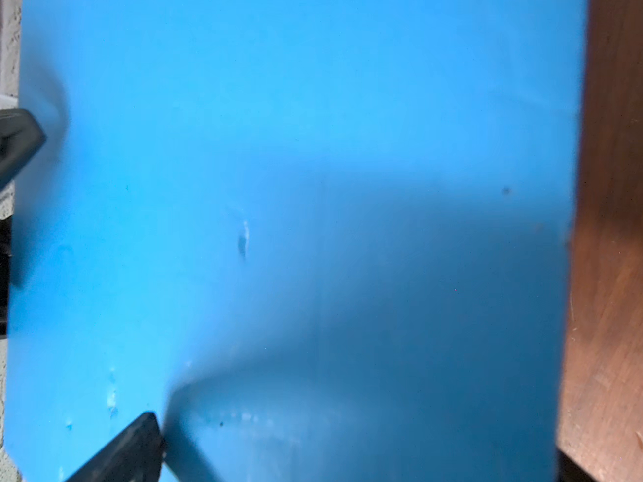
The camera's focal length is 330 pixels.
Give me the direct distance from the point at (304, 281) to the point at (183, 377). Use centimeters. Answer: 5.1
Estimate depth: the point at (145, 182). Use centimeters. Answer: 9.4
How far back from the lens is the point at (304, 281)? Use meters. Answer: 0.066
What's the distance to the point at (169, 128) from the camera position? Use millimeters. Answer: 85
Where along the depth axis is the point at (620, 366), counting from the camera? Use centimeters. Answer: 15.3
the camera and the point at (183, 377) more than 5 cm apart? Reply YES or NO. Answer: YES
